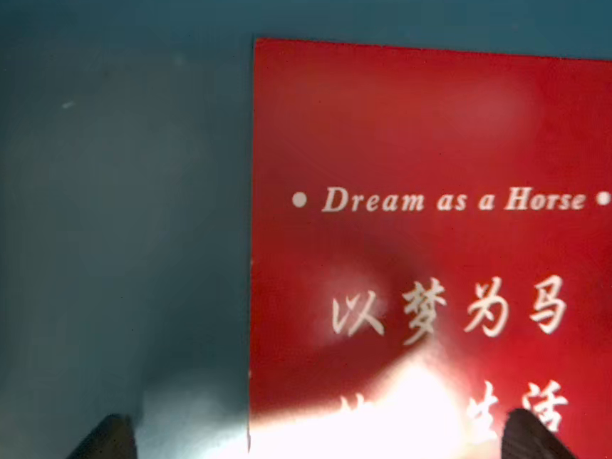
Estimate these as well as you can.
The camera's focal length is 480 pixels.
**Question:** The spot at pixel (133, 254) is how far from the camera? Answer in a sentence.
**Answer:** The spot at pixel (133, 254) sits 10.1 centimeters from the camera.

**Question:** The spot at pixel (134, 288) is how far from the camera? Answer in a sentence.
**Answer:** The spot at pixel (134, 288) sits 10.2 centimeters from the camera.

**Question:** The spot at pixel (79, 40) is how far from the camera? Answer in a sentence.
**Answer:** The spot at pixel (79, 40) sits 9.0 centimeters from the camera.

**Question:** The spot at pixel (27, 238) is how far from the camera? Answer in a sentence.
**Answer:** The spot at pixel (27, 238) sits 9.6 centimeters from the camera.

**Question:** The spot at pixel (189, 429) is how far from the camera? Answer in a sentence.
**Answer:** The spot at pixel (189, 429) sits 11.0 centimeters from the camera.

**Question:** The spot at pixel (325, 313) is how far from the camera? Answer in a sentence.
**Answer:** The spot at pixel (325, 313) sits 11.1 centimeters from the camera.

